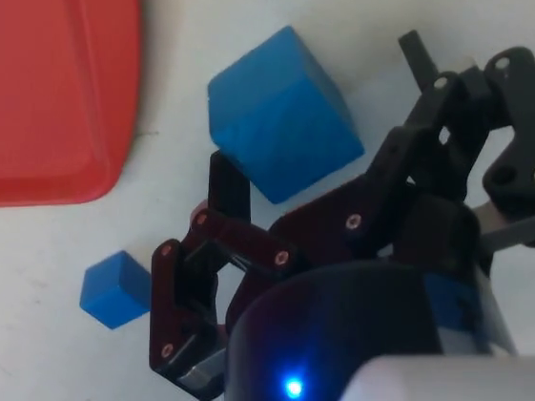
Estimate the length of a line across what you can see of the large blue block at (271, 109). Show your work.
Actual size ≈ 6.7 cm
Edge pixels: (237, 60), (320, 179)
Size in pixels = sqrt((320 - 237)^2 + (179 - 60)^2) = 145 px
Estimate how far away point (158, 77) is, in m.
0.278
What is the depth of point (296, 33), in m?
0.263
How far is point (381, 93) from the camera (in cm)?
28.9
